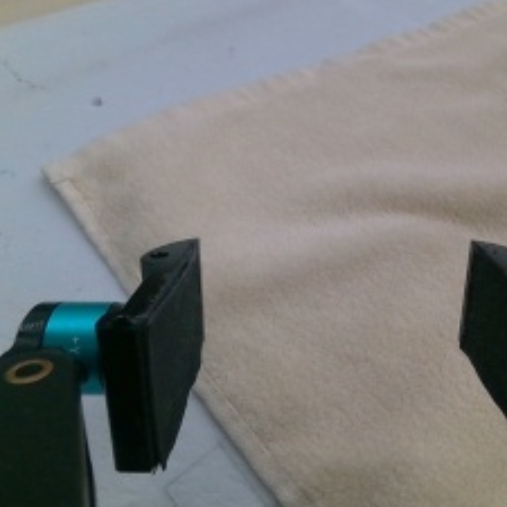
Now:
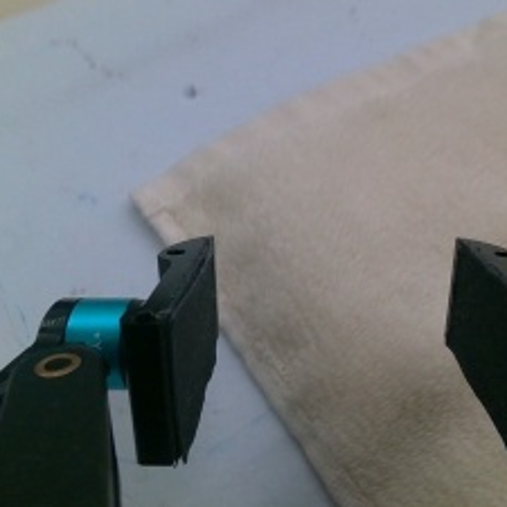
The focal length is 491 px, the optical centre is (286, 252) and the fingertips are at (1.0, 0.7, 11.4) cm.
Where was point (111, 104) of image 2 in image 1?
[32, 107]
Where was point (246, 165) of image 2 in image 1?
[130, 148]
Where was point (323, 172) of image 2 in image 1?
[188, 154]
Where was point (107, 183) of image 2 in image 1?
[23, 162]
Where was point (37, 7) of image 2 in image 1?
out of view
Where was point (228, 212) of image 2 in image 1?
[114, 180]
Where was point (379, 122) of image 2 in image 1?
[235, 125]
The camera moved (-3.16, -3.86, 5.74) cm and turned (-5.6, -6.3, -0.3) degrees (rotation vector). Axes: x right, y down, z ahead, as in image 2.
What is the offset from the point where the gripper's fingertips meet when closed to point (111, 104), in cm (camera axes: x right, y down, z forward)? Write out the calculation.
Same point in image 1: (32, 107)
Lens distortion: small
Without the rotation = (32, 107) rotated by (5.6, 6.3, 0.3) degrees = (91, 61)
Disparity in y = 61 - 104 = -43 px
Pixels from centre = 61 - 252 = -191 px
Depth = (focal length * move down - pixels from centre * move ahead) / disparity = (491 * (-3.86) - (-191) * 5.74) / (-43) = (-1895.26 - (-1096.34)) / (-43) = -798.92 / (-43) = 18.6 cm
Right of the camera = (x - centre x) * depth / focal length = (111 - 286) * 18.6 / 491 = -6.6 cm
Down from the camera = (y - centre y) * depth / focal length = (104 - 252) * 18.6 / 491 = -5.6 cm
From the fingertips = (right, down, depth) - fingertips = (-6.6, -5.6, 18.6) - (1.0, 0.7, 11.4) = (-7.6, -6.3, 7.2) cm
Between the fingers? no
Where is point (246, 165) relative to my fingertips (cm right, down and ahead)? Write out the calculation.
Same point in image 1: (130, 148)
Lens distortion: small
Without the rotation = (130, 148) rotated by (5.6, 6.3, 0.3) degrees = (185, 100)
Disparity in y = 100 - 165 = -65 px
Pixels from centre = 100 - 252 = -152 px
Depth = (focal length * move down - pixels from centre * move ahead) / disparity = (491 * (-3.86) - (-152) * 5.74) / (-65) = (-1895.26 - (-872.48)) / (-65) = -1022.78 / (-65) = 15.7 cm
Right of the camera = (x - centre x) * depth / focal length = (246 - 286) * 15.7 / 491 = -1.3 cm
Down from the camera = (y - centre y) * depth / focal length = (165 - 252) * 15.7 / 491 = -2.8 cm
From the fingertips = (right, down, depth) - fingertips = (-1.3, -2.8, 15.7) - (1.0, 0.7, 11.4) = (-2.3, -3.5, 4.3) cm
Between the fingers? no
